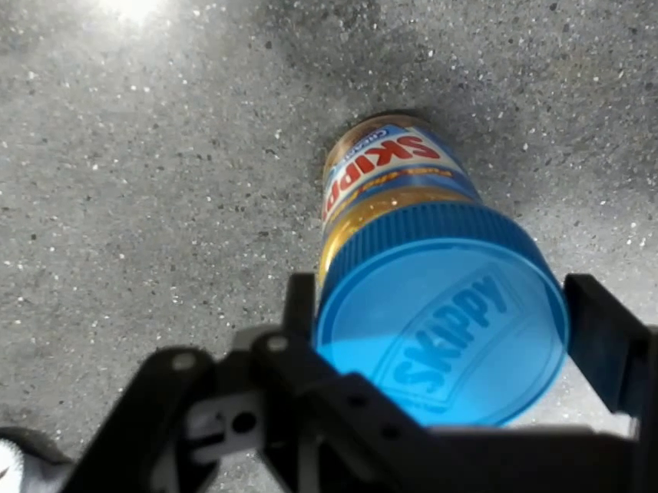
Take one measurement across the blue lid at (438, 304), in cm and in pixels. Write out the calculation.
Real span: about 7.3 cm
Edge pixels: (346, 244), (553, 378)
Apparent span = sqrt((553 - 346)^2 + (378 - 244)^2) = 247 px
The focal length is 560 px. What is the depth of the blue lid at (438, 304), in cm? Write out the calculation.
Distance from the camera = focal length * real span / apparent span = 560 * 7.3 / 247 = 16.6 cm
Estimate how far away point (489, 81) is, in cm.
29.5
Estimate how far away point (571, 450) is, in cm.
9.2
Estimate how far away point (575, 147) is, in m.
0.313
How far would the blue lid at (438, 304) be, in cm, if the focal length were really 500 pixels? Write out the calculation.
Distance from the camera = focal length * real span / apparent span = 500 * 7.3 / 247 = 14.8 cm
